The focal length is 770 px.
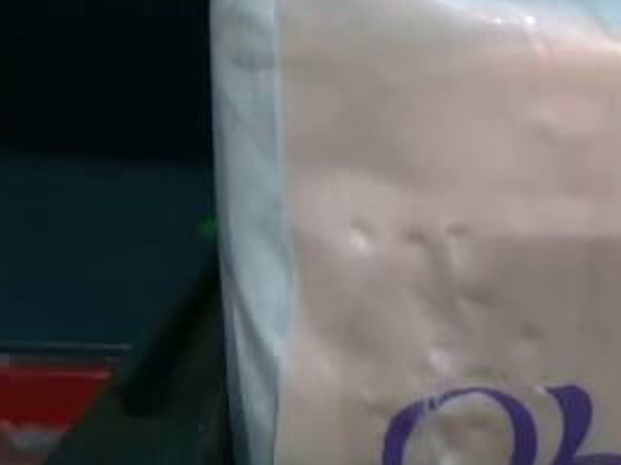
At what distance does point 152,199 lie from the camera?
48.7 centimetres

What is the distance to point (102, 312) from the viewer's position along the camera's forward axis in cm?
44.3

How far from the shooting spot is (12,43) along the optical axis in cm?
47.2

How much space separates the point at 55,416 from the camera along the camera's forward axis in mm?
442

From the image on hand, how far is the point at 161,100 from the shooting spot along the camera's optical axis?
487 millimetres

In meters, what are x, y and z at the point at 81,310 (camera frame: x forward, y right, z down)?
(0.443, -0.118, 0.041)

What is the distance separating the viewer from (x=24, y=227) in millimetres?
478

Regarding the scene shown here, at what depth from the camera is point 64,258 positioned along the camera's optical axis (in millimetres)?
464

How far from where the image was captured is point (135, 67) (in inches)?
18.71

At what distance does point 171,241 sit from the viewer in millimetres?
468
